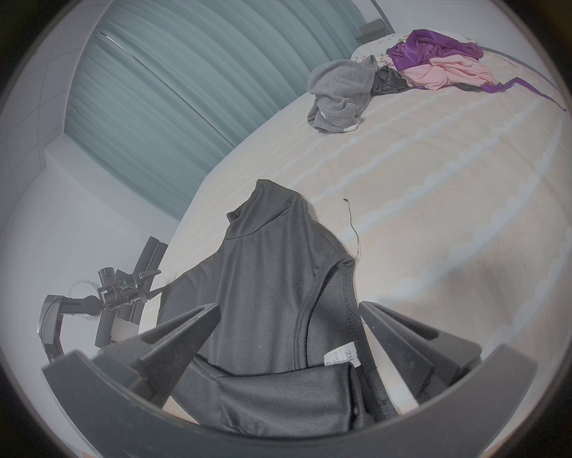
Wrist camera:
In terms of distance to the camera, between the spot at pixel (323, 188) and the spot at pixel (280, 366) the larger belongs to the spot at pixel (323, 188).
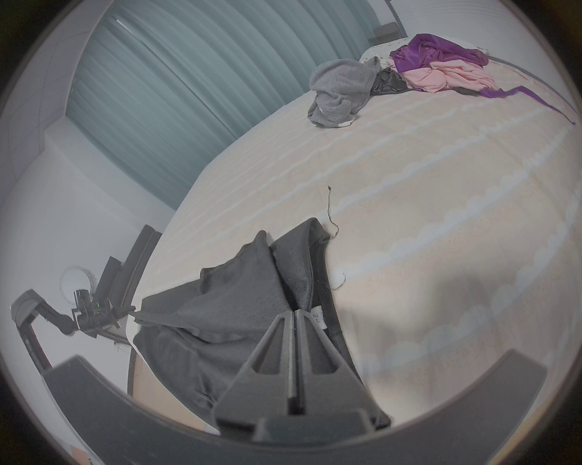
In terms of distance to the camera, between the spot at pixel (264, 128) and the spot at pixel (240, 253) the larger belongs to the spot at pixel (264, 128).
